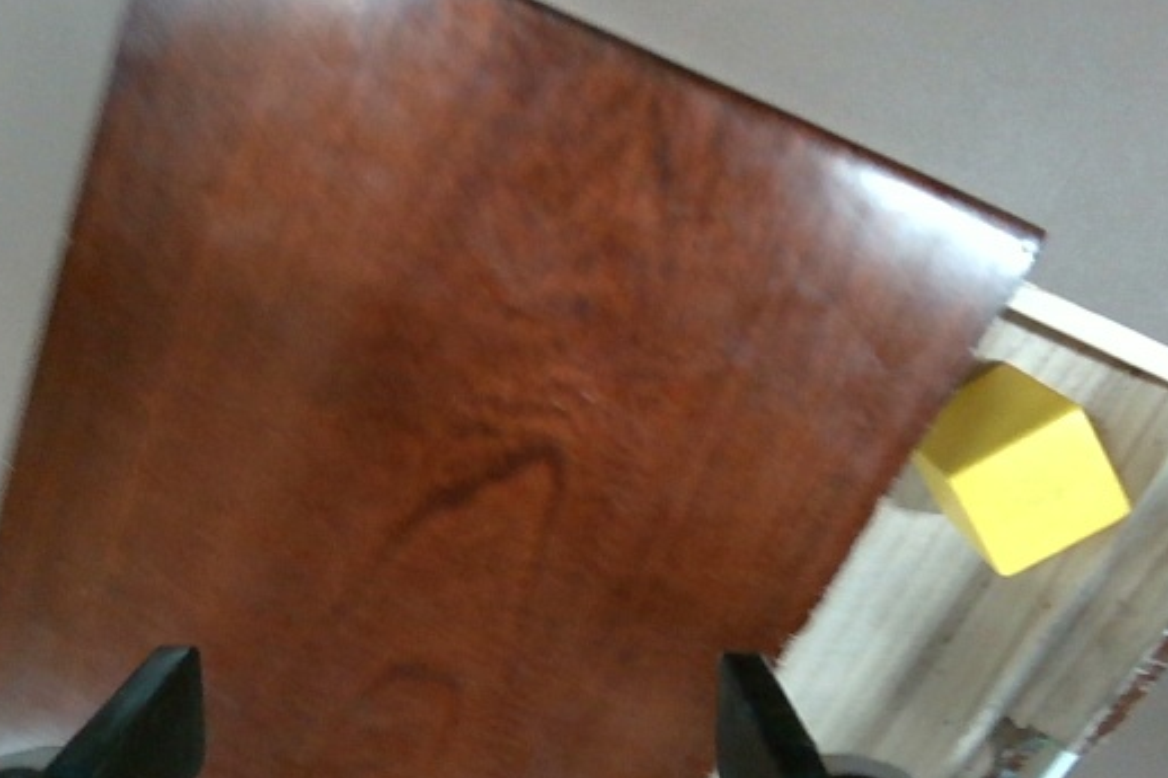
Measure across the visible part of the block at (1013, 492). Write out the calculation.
True size ≈ 5.9 cm
Edge pixels: (977, 546), (1075, 403)
Apparent size = √((1075 - 977)² + (546 - 403)²) = 173 px
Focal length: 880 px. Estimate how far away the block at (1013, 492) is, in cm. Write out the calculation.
Depth = focal length · true size / apparent size = 880 · 5.9 / 173 = 30.0 cm
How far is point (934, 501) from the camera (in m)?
0.36
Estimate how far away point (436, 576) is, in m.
0.28
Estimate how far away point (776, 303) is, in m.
0.25
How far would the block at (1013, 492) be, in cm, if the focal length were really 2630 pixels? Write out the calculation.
Depth = focal length · true size / apparent size = 2630 · 5.9 / 173 = 89.7 cm
